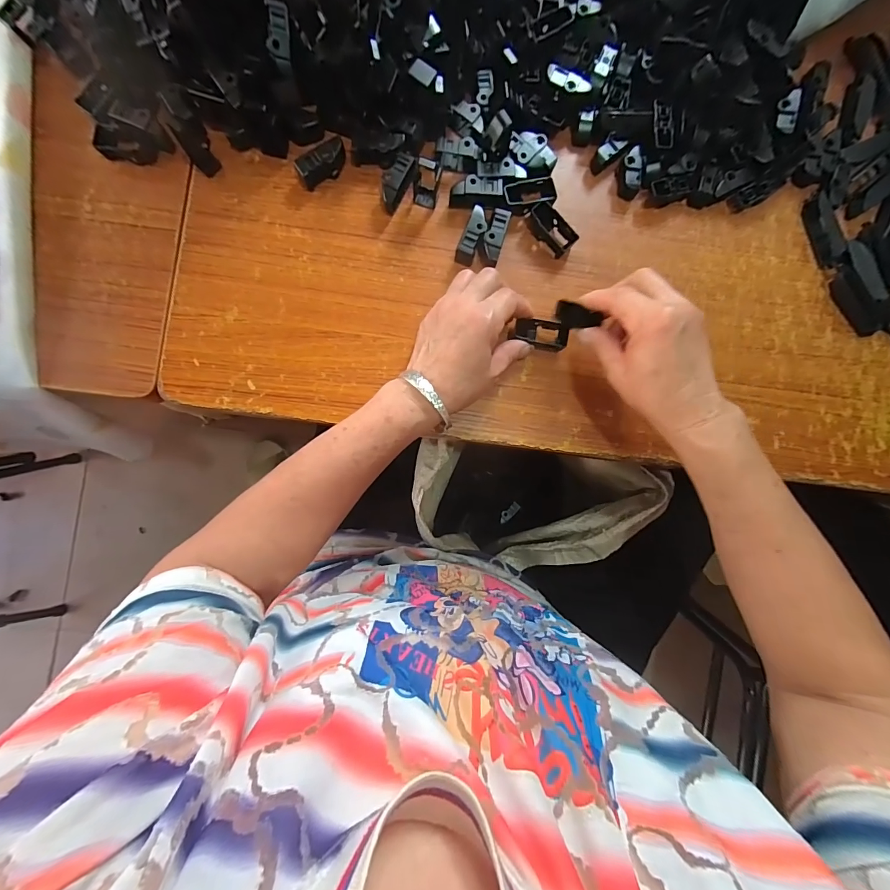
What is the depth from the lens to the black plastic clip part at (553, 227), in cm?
38.0
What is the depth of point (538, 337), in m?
0.370
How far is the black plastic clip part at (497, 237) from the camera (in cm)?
37.4
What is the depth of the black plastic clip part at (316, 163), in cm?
36.8
